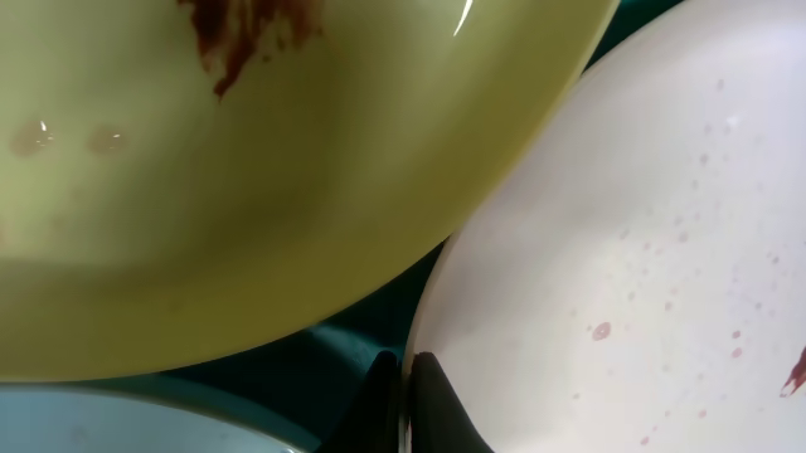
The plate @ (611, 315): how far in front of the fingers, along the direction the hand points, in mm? 16 mm
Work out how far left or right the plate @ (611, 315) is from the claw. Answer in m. Right by 0.056 m
